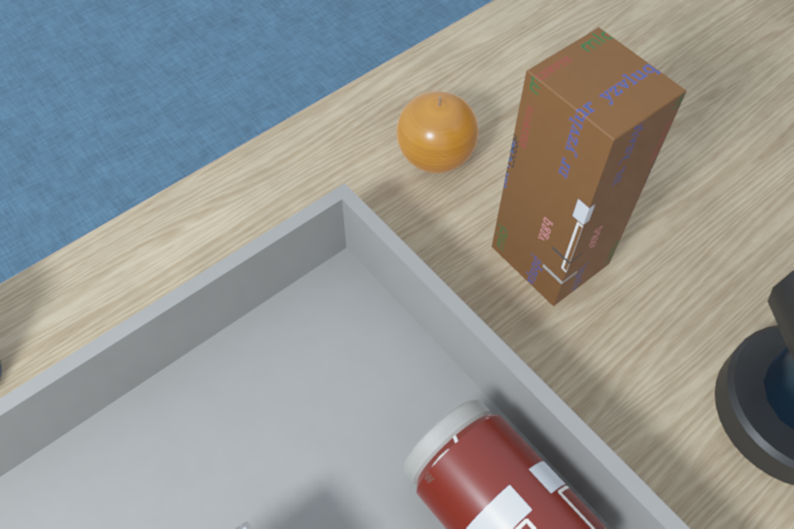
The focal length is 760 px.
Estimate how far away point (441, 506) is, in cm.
51.0
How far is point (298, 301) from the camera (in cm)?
65.9
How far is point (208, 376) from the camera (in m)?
0.621
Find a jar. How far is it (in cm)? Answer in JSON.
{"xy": [490, 477], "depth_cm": 49.6}
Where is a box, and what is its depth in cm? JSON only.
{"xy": [580, 160], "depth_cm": 51.9}
